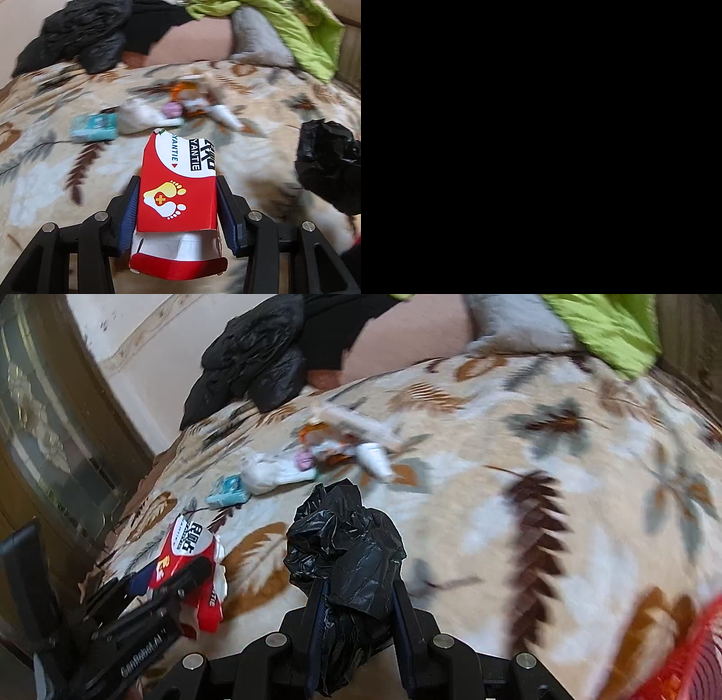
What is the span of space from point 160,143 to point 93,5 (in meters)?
0.668

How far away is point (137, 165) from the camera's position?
236 mm

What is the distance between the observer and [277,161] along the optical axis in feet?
0.775

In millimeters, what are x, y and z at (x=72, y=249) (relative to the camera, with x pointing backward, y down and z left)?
(-63, 47, 48)

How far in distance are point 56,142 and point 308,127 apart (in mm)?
336

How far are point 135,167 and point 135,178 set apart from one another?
12.6 cm

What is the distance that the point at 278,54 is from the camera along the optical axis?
1.867 feet

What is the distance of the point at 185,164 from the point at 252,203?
4.63 inches

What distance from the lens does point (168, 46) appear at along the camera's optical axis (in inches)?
24.15

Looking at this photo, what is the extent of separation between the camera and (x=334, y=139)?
0.391 feet

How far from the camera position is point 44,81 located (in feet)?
1.462

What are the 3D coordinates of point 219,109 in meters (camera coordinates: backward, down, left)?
(-0.311, -0.065, -0.066)

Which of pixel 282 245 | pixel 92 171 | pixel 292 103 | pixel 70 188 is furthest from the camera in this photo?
pixel 292 103

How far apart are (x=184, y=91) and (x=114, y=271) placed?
0.263m

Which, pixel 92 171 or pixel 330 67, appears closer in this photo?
pixel 92 171

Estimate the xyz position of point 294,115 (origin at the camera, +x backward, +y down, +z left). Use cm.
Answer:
(-34.1, -6.4, -24.6)

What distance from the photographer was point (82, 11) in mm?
456

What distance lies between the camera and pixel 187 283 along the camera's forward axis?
0.126 m

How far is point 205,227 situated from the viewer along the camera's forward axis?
3.39 inches

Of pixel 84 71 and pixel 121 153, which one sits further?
pixel 84 71

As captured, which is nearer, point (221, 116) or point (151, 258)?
point (151, 258)

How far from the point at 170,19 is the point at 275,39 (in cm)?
42.6

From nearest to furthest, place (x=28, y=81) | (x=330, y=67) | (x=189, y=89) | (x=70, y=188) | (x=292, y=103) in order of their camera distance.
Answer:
(x=70, y=188)
(x=189, y=89)
(x=292, y=103)
(x=28, y=81)
(x=330, y=67)
